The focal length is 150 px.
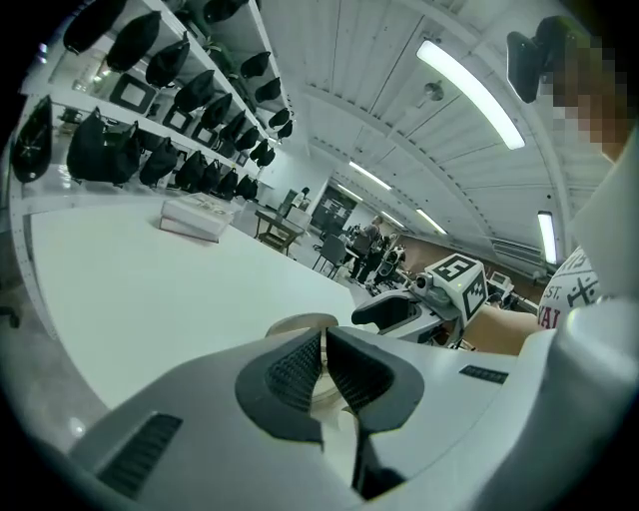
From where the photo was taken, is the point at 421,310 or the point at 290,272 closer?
the point at 421,310

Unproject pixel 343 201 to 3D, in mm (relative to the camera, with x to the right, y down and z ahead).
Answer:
(687, -1576, 4290)

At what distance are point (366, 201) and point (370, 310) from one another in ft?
14.89

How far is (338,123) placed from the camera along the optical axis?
2512mm

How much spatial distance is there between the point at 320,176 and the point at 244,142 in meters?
3.50

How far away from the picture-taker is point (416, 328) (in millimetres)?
149

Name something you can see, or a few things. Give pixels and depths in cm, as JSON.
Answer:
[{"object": "case", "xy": [301, 322], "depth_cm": 21.7}]

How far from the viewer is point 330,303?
0.45 meters

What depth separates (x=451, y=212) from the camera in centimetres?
304.5

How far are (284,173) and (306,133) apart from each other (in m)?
1.35

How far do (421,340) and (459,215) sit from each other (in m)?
4.40

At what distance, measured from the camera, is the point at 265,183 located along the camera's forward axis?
4248 millimetres

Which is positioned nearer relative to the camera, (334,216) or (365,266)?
(365,266)

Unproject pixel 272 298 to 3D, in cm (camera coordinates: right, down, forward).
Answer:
(-11.1, 10.2, 32.7)

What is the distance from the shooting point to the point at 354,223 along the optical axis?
14.398 feet

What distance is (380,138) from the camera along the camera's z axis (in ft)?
7.61

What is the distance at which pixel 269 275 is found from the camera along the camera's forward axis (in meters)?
0.41

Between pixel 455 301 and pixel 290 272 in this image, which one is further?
pixel 290 272
